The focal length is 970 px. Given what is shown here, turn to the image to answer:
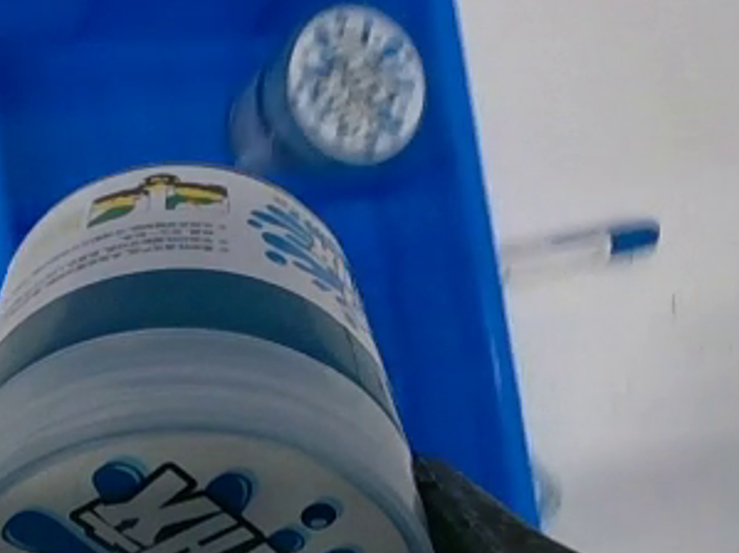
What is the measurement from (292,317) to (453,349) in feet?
0.963

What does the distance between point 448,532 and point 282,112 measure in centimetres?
28.5

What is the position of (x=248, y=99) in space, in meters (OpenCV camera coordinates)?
(-0.051, -0.073, 0.409)

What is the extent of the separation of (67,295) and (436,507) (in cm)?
5.6

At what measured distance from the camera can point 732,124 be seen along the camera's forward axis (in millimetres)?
580

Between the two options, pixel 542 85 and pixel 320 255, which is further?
pixel 542 85

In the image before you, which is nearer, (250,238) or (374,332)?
(250,238)

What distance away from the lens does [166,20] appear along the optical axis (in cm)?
41.5

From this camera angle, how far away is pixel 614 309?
526mm

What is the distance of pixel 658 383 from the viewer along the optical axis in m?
0.533

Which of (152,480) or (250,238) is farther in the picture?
(250,238)

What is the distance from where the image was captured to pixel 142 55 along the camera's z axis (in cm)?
42.9

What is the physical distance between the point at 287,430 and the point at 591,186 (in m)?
0.449

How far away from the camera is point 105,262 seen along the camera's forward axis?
0.429 ft

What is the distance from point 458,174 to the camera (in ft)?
1.309

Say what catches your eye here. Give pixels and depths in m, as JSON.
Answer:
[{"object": "blue tray", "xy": [55, 85], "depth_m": 0.410}, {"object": "blue-grey roll", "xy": [176, 480], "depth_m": 0.102}]

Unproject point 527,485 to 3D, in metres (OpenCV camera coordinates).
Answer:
(0.061, 0.083, 0.390)

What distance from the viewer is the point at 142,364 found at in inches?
4.23
